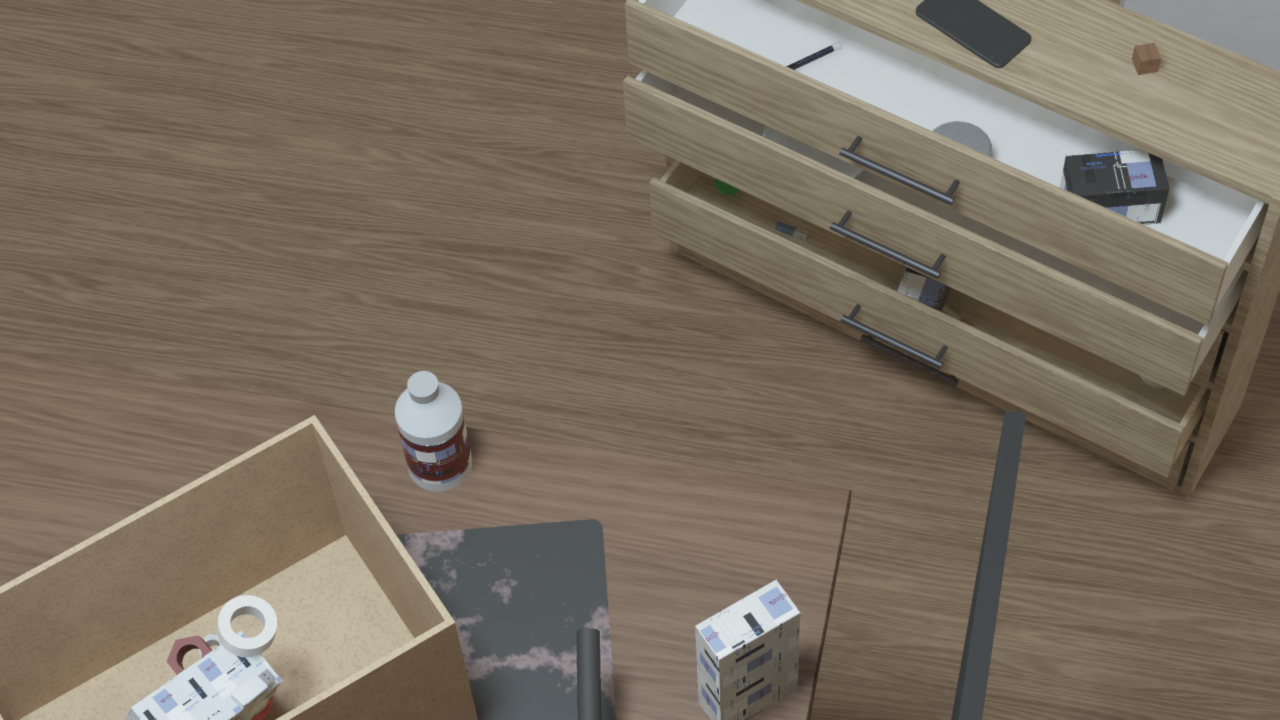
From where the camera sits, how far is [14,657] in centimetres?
217.2

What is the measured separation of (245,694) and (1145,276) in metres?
1.287

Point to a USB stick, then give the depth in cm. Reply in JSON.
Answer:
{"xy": [252, 689], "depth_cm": 209.8}

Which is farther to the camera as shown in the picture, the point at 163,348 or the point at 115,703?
the point at 163,348

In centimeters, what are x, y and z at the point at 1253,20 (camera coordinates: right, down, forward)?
(87.0, -48.1, 329.8)

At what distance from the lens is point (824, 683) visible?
10.580 feet

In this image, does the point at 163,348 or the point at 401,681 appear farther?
the point at 163,348

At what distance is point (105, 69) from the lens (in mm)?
3887

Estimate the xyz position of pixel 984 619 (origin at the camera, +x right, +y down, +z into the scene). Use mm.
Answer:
(308, 232, 2080)

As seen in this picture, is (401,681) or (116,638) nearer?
(401,681)

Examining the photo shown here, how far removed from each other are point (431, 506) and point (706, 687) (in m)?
0.370

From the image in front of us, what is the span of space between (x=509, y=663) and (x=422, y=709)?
0.496ft

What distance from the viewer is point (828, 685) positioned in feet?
10.574

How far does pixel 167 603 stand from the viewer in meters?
2.255

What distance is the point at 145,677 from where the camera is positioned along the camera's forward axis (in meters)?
2.274

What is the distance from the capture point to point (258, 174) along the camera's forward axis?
3.753 metres

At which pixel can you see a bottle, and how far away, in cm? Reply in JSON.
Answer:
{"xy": [433, 433], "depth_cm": 228.9}

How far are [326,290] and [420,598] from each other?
156.6 centimetres

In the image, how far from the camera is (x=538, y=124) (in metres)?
3.786
